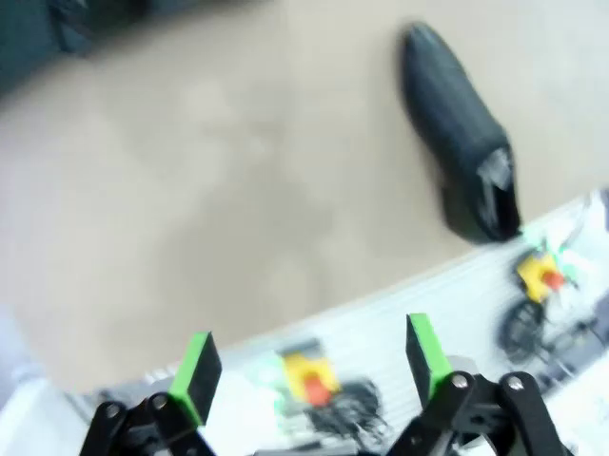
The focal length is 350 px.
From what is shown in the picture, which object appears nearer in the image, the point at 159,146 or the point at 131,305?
the point at 159,146

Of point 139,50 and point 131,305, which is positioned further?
point 131,305

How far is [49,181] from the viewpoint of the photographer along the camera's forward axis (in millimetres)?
308

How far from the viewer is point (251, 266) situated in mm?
377

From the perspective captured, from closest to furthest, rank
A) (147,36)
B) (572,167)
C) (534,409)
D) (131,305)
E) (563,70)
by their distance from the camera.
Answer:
1. (534,409)
2. (147,36)
3. (131,305)
4. (563,70)
5. (572,167)

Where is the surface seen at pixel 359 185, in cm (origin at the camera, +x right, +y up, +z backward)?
(5.8, 5.4, -37.6)

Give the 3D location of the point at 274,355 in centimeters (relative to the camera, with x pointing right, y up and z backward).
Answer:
(-5.4, -20.4, -55.3)

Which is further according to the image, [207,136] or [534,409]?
[207,136]

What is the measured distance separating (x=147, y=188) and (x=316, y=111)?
195 millimetres

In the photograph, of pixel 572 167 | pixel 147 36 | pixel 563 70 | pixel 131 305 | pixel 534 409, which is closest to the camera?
pixel 534 409

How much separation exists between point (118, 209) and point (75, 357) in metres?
0.22

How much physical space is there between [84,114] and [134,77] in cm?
6.9

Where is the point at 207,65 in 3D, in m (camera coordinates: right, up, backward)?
(-0.102, 0.174, -0.316)

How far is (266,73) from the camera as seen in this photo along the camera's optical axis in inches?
12.97

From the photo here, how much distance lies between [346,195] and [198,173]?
161 millimetres

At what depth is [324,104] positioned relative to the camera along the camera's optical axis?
348 millimetres

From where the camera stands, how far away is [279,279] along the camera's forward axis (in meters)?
0.39

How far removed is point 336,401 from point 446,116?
1.722 ft

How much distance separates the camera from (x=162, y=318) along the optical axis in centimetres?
37.1

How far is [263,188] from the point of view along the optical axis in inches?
14.09

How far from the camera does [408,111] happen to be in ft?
1.20

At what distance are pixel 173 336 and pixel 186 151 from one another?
216mm

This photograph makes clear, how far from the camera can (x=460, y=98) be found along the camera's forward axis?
310mm
